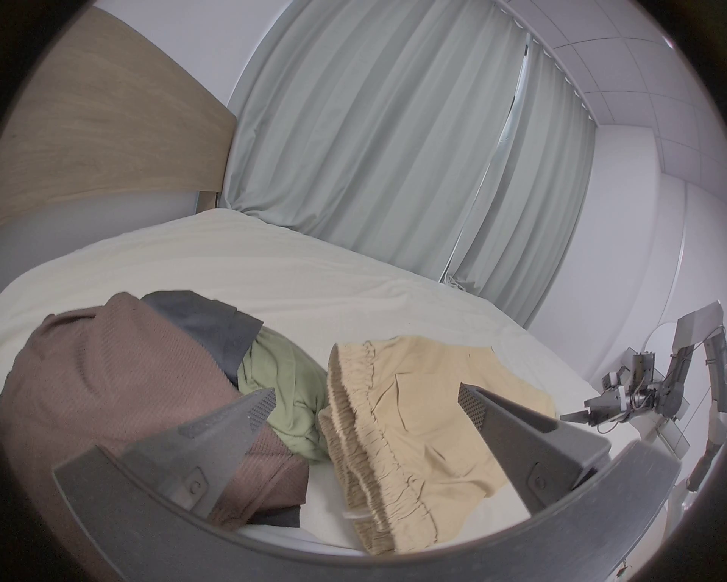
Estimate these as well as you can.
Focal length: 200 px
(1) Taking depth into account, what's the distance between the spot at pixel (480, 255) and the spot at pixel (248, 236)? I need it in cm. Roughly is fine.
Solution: About 141cm.
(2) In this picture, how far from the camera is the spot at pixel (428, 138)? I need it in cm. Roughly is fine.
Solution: About 90cm.
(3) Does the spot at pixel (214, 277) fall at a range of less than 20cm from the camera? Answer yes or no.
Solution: No.
